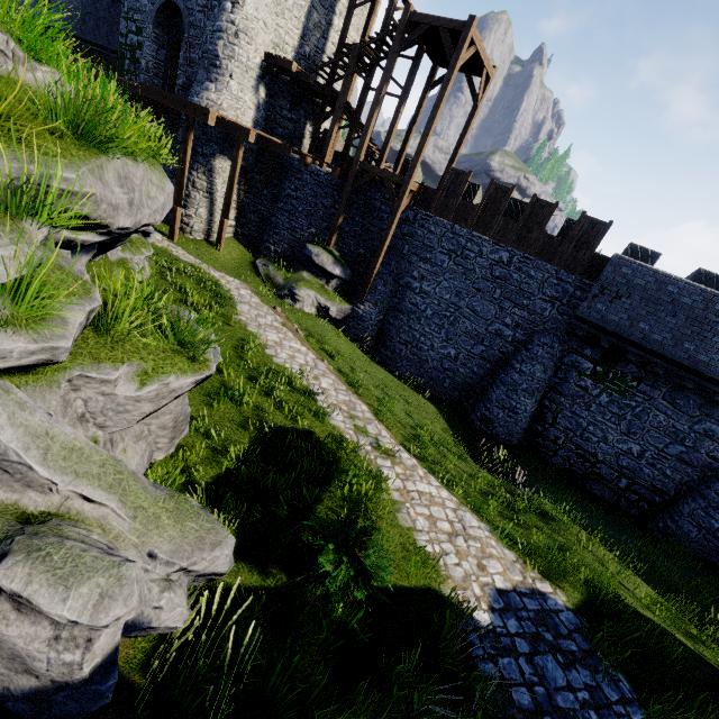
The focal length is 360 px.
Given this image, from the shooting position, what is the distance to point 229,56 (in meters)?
17.1

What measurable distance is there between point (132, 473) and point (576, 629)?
7719 mm

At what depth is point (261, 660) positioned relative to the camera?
13.5 feet

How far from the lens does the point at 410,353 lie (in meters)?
19.1

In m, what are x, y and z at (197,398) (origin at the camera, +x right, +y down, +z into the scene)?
(-3.56, 0.85, 7.88)

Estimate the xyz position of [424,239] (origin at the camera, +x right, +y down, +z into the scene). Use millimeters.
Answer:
(3161, -5855, 17594)

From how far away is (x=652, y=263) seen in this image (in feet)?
53.6

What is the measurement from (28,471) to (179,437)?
11.8 feet

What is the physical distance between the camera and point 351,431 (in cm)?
898

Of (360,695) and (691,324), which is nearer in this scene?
(360,695)

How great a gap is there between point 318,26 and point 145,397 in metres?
24.2

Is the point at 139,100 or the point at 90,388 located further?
the point at 139,100

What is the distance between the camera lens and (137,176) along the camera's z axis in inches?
216

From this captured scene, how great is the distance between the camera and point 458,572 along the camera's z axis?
647 cm

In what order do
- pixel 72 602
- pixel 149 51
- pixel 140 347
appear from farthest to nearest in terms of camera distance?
pixel 149 51 → pixel 140 347 → pixel 72 602

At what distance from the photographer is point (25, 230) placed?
3.56 m

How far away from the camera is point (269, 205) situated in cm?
2020

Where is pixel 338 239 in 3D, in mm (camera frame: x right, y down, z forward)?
(-1106, -6365, 19125)

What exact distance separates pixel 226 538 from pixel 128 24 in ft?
94.8

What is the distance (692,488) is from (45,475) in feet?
64.0

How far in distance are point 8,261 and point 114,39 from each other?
31995 millimetres

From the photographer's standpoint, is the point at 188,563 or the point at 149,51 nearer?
the point at 188,563

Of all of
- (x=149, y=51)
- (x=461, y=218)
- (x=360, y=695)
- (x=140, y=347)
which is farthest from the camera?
(x=149, y=51)
